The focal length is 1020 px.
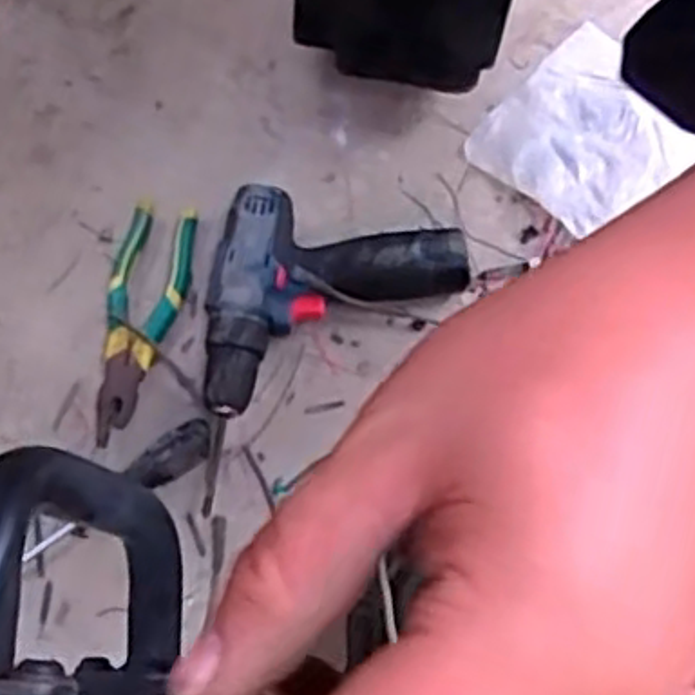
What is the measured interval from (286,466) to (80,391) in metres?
0.17

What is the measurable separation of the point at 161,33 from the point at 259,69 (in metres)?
0.10

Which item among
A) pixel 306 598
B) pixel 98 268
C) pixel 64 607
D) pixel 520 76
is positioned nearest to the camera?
pixel 306 598

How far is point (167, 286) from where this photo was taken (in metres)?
0.79

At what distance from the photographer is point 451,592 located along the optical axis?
6.60 inches

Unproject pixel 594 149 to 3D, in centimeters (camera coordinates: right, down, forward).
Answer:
(20.8, -16.8, 87.1)

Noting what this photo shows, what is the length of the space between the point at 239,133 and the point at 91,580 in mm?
389

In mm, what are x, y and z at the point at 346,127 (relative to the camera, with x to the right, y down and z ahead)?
(-1, -190, 873)

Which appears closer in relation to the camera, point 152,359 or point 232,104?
point 152,359

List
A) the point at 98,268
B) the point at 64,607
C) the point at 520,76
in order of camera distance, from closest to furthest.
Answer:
the point at 64,607, the point at 98,268, the point at 520,76

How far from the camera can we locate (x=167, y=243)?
82.1cm

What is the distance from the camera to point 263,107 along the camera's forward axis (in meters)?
0.88

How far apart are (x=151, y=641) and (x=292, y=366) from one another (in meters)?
0.45

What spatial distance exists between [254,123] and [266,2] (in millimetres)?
132

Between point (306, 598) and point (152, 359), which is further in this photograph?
point (152, 359)

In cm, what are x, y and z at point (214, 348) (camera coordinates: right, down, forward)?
(-9.9, 0.0, 75.0)

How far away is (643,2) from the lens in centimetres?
94.4

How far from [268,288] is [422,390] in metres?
0.58

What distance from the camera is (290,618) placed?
190 millimetres

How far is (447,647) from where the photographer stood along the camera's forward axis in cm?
16.3

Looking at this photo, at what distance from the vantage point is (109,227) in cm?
82.5

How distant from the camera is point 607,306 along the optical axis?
7.50 inches

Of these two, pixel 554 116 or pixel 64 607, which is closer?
pixel 64 607
